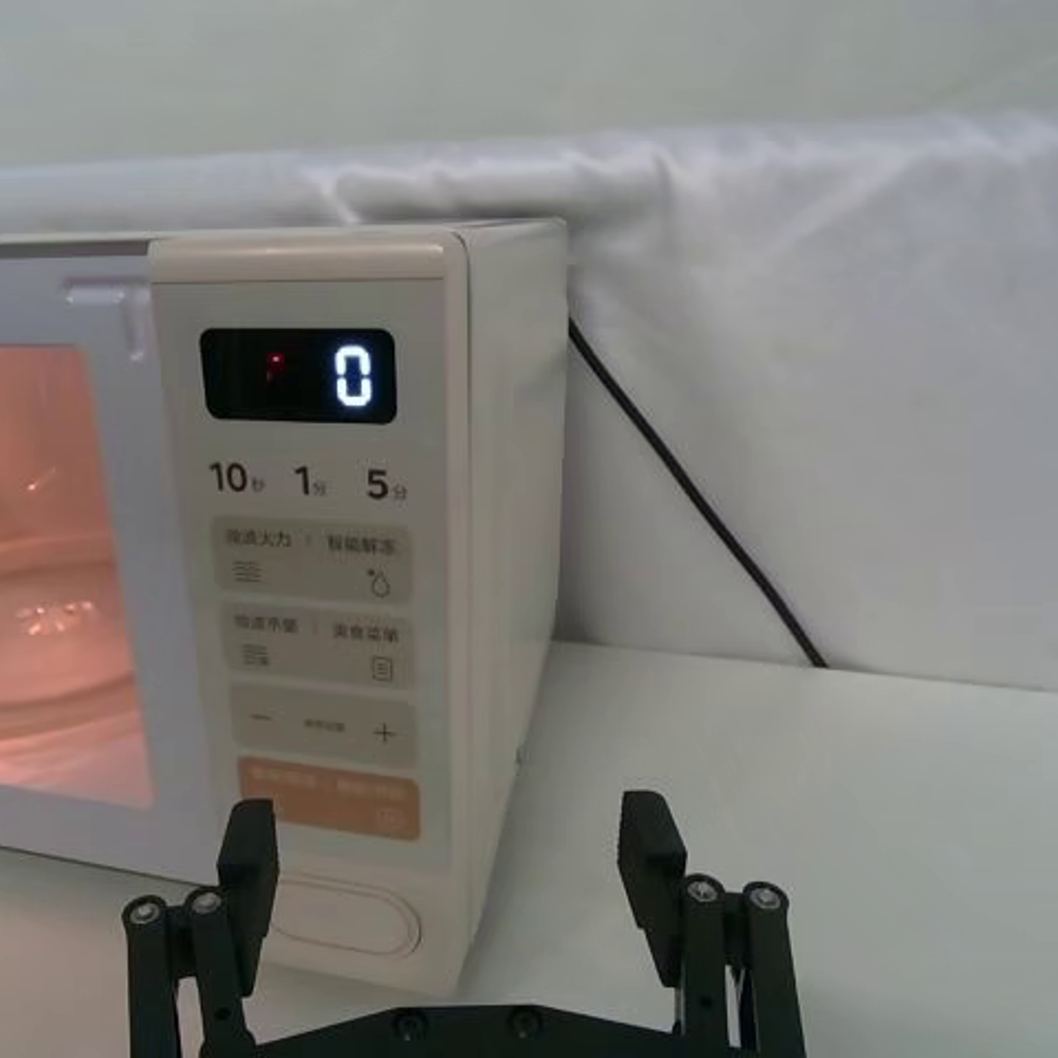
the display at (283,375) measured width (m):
0.023
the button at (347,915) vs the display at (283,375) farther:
button
